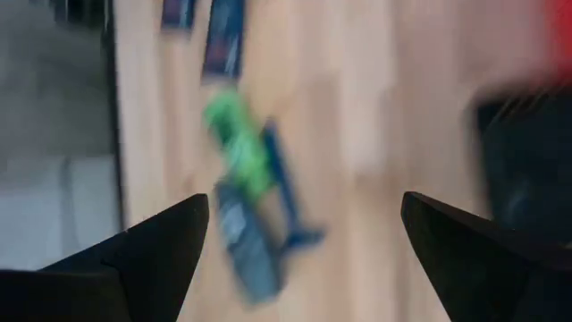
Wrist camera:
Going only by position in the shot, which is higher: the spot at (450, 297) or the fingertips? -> the fingertips
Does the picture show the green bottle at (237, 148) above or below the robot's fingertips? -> above
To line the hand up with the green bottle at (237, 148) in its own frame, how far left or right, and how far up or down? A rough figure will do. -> left 2 in, down 1 in
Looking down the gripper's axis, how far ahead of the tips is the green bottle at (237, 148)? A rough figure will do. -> about 6 in
